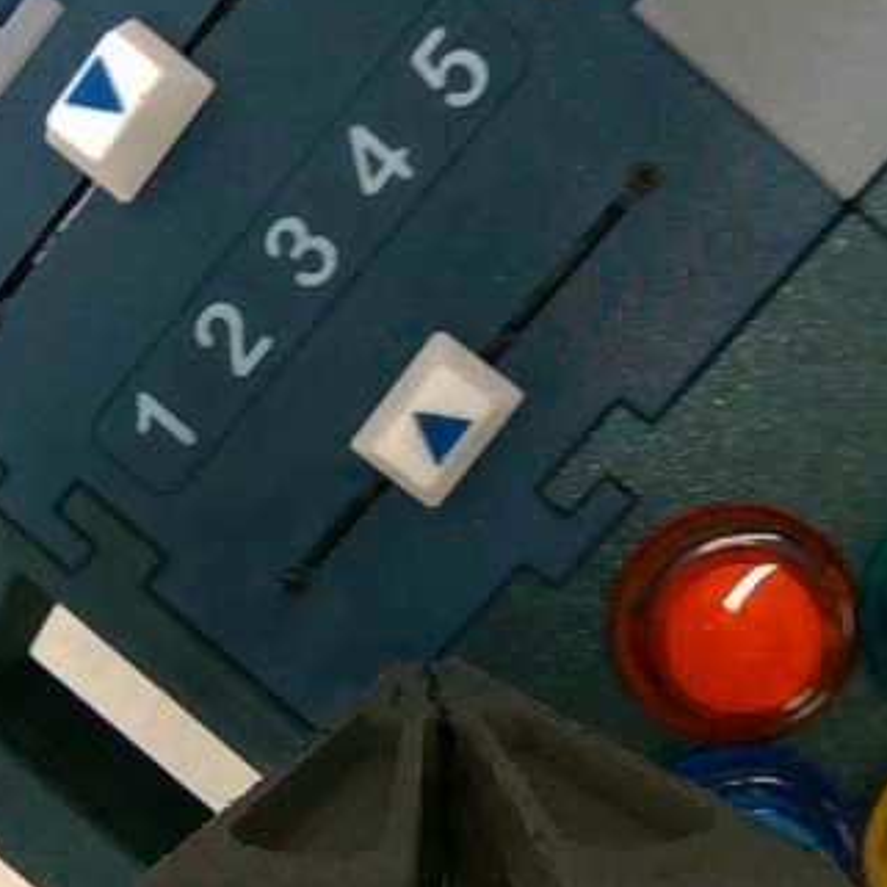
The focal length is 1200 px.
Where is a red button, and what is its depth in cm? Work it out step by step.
Location: (733, 587)
Endpoints: (612, 623), (852, 623)
Span in the image = 852 - 612 = 240 px
Physical span ≈ 3.1 cm
Distance from the camera = focal length × physical span / span in the image = 1200 × 3.1 / 240 = 15.5 cm
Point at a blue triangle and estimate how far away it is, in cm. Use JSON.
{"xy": [440, 429], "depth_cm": 14.9}
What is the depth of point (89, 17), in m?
0.160
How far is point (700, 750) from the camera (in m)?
0.167
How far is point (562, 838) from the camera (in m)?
0.091
